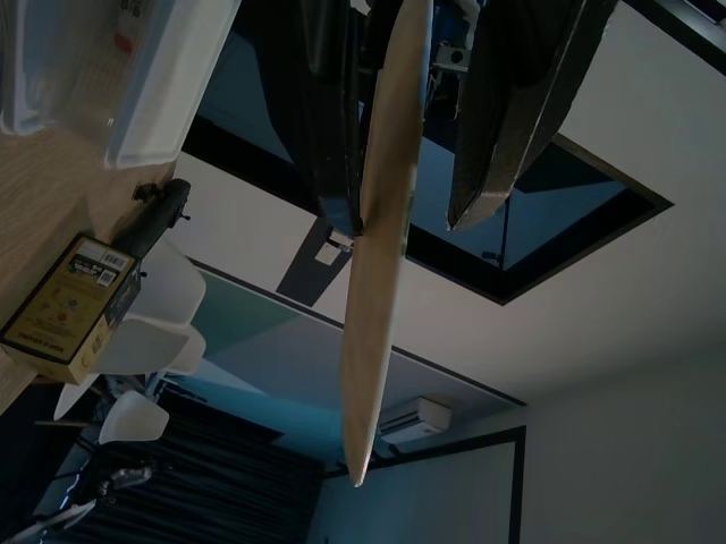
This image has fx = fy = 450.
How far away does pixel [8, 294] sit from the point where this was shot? Roughly 0.413 meters
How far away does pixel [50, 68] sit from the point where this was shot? Roughly 0.250 meters
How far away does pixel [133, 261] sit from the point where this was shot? Roughly 0.520 meters
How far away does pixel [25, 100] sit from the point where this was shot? Roughly 0.242 meters
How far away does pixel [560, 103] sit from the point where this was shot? Roughly 0.070 meters
